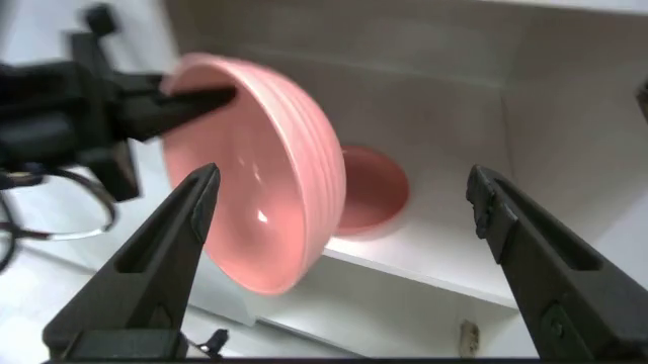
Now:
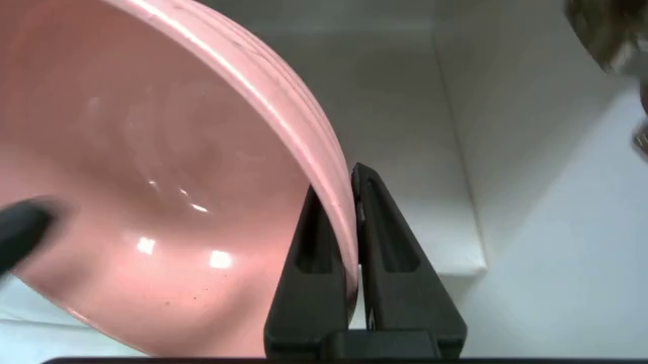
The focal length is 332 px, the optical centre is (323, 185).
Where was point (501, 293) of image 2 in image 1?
hidden
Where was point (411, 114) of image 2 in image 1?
[477, 157]
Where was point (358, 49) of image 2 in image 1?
[435, 92]
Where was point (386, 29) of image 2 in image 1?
[462, 79]
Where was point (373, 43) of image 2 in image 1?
[448, 90]
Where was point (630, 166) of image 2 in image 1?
out of view
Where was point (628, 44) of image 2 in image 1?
out of view
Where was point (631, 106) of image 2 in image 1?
out of view
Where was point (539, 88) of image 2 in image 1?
[605, 152]
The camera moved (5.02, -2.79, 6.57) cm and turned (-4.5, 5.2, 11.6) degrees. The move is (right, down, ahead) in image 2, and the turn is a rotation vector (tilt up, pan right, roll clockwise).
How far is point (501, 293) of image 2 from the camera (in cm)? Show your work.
Match in image 1: hidden, so can't triangulate
Estimated depth ~ 27.1 cm
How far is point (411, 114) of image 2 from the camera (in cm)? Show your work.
Match in image 1: (477, 157)
Lens distortion: small
With the camera's turn undone = (477, 157) rotated by (4.5, -5.2, -11.6) degrees = (433, 105)
Shift in x = 433 - 411 = 22 px
Pixels from centre = 433 - 323 = 110 px
Depth = (focal length * move right - pixels from centre * move ahead) / shift = (332 * 5.02 - 110 * 6.57) / 22 = (1666.64 - 722.7) / 22 = 943.94 / 22 = 42.9 cm
